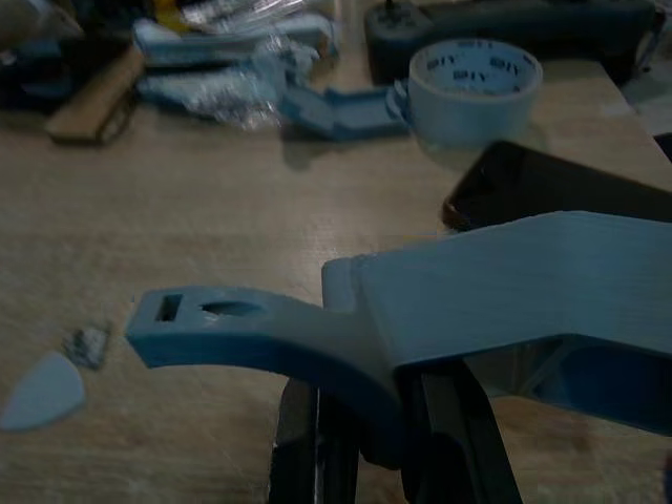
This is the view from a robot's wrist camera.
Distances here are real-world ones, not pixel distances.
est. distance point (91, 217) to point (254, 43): 17.2 cm
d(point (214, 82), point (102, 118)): 8.1 cm
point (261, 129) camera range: 28.7 cm
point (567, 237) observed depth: 8.2 cm
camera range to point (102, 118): 29.4 cm
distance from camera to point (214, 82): 29.4 cm
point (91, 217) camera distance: 23.6 cm
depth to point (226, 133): 28.6 cm
